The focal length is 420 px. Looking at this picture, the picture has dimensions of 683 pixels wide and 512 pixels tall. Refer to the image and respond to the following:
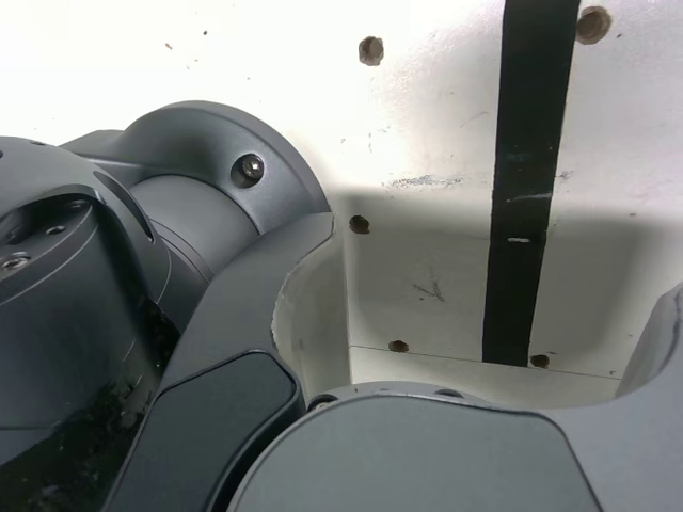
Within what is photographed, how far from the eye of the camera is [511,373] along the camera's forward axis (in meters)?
0.20

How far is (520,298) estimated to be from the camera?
17.3 centimetres

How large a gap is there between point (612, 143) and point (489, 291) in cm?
7.1

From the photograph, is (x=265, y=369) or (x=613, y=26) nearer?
(x=265, y=369)

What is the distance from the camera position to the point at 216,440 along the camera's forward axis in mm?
62

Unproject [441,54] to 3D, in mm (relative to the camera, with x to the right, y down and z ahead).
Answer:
(33, -64, 131)

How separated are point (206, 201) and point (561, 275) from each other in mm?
138

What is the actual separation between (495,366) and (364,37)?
0.15 m

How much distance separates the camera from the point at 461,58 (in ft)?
0.43

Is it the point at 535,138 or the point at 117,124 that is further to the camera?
the point at 117,124

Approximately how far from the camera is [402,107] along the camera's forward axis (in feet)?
0.47

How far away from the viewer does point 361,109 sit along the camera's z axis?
0.486ft

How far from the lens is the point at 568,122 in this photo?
0.13 metres

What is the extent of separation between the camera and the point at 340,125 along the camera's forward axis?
0.504 feet

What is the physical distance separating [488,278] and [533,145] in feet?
0.19

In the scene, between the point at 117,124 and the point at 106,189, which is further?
the point at 117,124

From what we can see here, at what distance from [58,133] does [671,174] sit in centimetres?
24.8

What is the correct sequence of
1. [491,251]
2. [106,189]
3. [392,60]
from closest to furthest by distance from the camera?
[106,189] < [392,60] < [491,251]

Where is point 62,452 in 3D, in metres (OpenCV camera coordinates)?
(-0.060, 0.043, 0.090)

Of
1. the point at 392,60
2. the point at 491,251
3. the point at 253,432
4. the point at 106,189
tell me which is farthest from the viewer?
the point at 491,251

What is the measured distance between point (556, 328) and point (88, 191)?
0.579 ft

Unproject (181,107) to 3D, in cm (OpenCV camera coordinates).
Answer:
(-5.9, -5.7, 15.7)

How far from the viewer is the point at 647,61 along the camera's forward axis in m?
0.12
